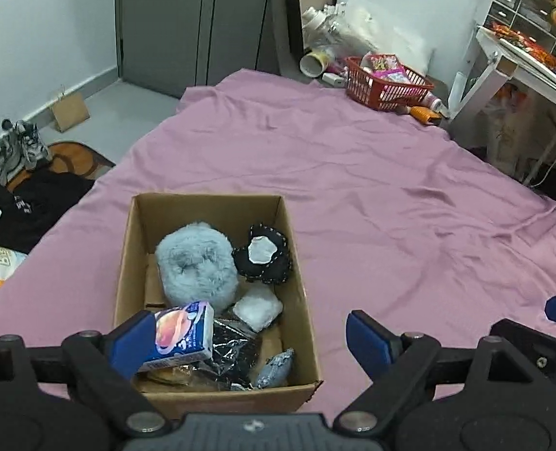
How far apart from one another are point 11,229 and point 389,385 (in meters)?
0.887

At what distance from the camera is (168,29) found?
4.164ft

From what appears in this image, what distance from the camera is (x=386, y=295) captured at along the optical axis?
40.2cm

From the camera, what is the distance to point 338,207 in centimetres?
48.6

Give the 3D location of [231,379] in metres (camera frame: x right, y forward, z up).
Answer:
(-0.037, 0.276, -0.126)

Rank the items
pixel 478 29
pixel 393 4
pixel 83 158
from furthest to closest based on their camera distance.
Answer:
pixel 83 158, pixel 393 4, pixel 478 29

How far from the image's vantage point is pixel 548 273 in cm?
47.7

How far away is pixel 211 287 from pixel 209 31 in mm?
1220

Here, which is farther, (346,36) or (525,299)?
(346,36)

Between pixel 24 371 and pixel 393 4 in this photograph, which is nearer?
pixel 24 371

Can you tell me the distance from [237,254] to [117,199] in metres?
0.197

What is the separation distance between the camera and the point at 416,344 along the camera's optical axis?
93mm

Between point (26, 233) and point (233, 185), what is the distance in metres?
0.577

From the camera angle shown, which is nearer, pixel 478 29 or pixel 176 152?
pixel 176 152

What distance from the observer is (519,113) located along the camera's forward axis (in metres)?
0.816

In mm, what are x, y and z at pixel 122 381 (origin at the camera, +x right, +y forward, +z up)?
(-34, 70, -35)

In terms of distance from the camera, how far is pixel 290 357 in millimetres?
287

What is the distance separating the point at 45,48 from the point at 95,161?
51.3 cm

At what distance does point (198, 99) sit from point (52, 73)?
3.212 ft

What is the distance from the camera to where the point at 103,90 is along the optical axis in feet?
4.685

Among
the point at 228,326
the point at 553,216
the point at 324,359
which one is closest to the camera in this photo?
the point at 228,326

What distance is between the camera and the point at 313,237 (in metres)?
0.447

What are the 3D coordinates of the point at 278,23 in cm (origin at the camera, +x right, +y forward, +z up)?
(0.7, 74.2, 46.3)
